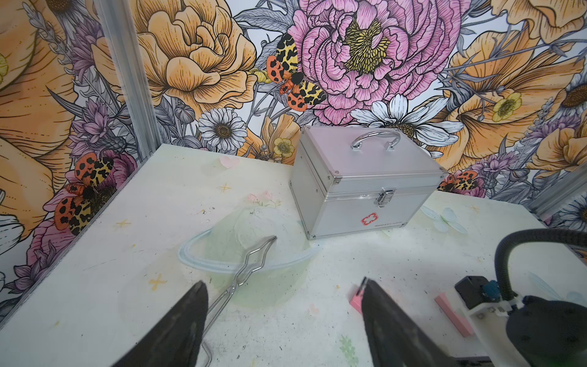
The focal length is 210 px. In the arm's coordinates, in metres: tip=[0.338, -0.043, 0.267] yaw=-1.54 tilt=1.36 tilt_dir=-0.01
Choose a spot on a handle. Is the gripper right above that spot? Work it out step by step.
Handle: pixel (361, 138)
Where the gripper would land: below the picture
Gap right in the picture ≈ 0.159 m
Gap up in the picture ≈ 0.298 m
Picture right, in the arm's axes = (cos(yaw), sin(yaw)) = (cos(-1.54), sin(-1.54)) = (0.031, -1.000)
Picture up, in the arm's axes = (-sin(yaw), cos(yaw)) = (1.000, 0.031)
Move = gap right · picture right + gap up · picture up = 0.159 · (0.031, -1.000) + 0.298 · (1.000, 0.031) = (0.303, -0.150) m
New position = tip + move = (0.338, -0.043) + (0.303, -0.150) = (0.641, -0.193) m
Distance to move = √(0.303² + (-0.150)²) = 0.338 m
Lined up (within 0.02 m)? 0.338 ≥ 0.02, so no
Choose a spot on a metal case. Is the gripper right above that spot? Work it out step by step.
Metal case: pixel (361, 185)
Where the gripper would land: below the picture
Gap right in the picture ≈ 0.152 m
Gap up in the picture ≈ 0.220 m
Picture right, in the arm's axes = (cos(yaw), sin(yaw)) = (cos(-1.54), sin(-1.54)) = (0.031, -1.000)
Picture up, in the arm's axes = (-sin(yaw), cos(yaw)) = (1.000, 0.031)
Move = gap right · picture right + gap up · picture up = 0.152 · (0.031, -1.000) + 0.220 · (1.000, 0.031) = (0.225, -0.145) m
New position = tip + move = (0.338, -0.043) + (0.225, -0.145) = (0.563, -0.188) m
Distance to move = √(0.225² + (-0.145)²) = 0.268 m
Lined up (within 0.02 m)? 0.268 ≥ 0.02, so no
